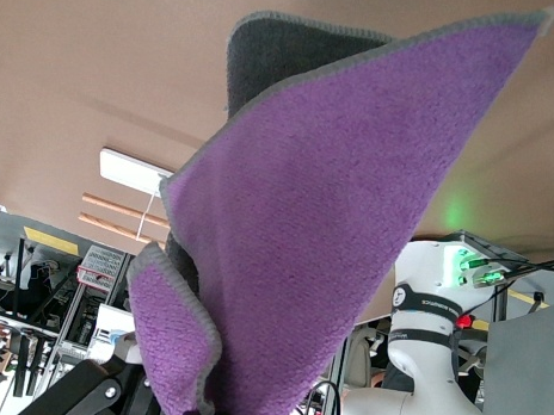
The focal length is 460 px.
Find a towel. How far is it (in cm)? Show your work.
Position in the image: (295, 209)
Edge pixels: (224, 125), (405, 242)
Apparent span = √((405 - 224)² + (242 - 125)²) = 216 px
Actual span ≈ 8.4 cm
Distance = focal length × actual span / apparent span = 460 × 8.4 / 216 = 17.9 cm
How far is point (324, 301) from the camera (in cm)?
16.3
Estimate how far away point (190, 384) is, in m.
0.166
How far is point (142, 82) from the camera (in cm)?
69.4
